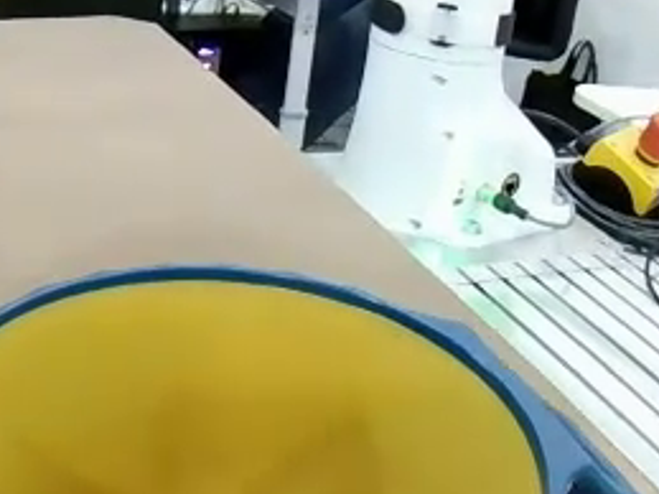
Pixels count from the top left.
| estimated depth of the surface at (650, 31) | 305.7cm |
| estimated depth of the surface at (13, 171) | 45.4cm |
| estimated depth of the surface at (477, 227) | 74.0cm |
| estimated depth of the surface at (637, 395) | 60.9cm |
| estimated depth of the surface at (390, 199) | 74.0cm |
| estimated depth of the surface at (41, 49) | 67.3cm |
